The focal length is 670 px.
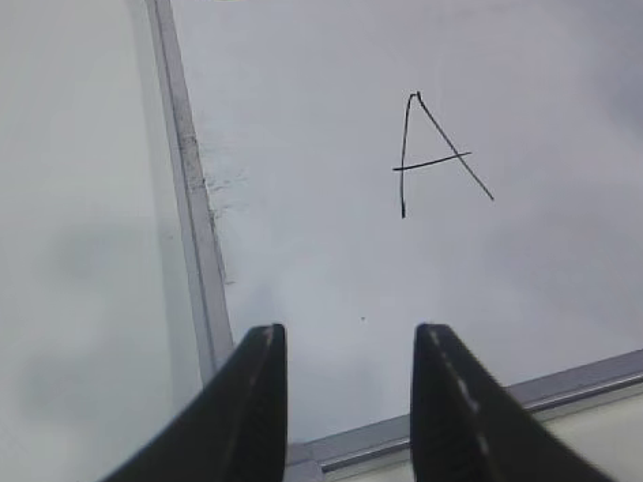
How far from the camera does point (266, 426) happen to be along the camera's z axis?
97 millimetres

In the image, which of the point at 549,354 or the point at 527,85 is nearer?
the point at 549,354

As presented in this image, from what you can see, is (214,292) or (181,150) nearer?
(214,292)

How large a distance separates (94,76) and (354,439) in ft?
1.061

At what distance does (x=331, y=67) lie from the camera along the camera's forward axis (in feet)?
1.537

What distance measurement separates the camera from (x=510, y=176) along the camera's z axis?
0.401 metres

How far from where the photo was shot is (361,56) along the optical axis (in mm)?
474

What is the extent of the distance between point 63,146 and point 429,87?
24.7cm

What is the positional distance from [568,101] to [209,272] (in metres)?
0.257

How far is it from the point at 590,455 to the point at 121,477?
28.5cm

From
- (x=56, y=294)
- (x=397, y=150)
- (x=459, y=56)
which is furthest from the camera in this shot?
(x=459, y=56)

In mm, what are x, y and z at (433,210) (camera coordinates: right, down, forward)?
(66, -18, 389)

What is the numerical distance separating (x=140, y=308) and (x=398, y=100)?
0.213 m

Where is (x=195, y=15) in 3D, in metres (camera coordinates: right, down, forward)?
(-0.098, -0.175, 0.513)

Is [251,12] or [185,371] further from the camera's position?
[251,12]

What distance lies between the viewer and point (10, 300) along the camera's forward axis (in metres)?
0.377

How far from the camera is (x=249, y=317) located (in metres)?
0.356

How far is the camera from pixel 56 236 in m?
0.401

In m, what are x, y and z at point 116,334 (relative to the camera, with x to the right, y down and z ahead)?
(-0.108, 0.049, 0.360)

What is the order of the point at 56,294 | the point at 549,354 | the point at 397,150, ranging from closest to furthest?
the point at 549,354
the point at 56,294
the point at 397,150

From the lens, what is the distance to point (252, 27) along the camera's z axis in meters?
0.500

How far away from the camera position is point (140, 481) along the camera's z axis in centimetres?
7.4

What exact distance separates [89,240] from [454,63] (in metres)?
0.269
